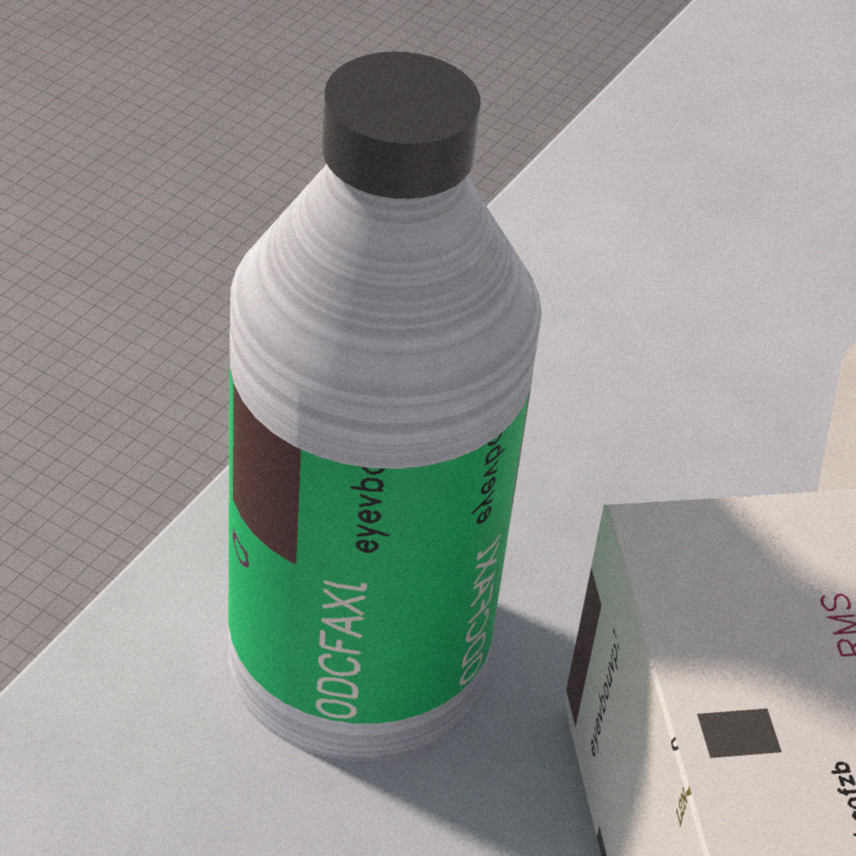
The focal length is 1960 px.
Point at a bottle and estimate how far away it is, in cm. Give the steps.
Location: (376, 425)
Edge pixels: (229, 404), (527, 408)
Size in the image = sqrt((527 - 229)^2 + (408 - 404)^2) = 298 px
Real size ≈ 6.4 cm
Distance from the camera = focal length * real size / size in the image = 1960 * 6.4 / 298 = 42.1 cm
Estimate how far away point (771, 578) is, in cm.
42.4
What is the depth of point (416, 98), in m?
0.376
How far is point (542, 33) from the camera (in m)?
2.198
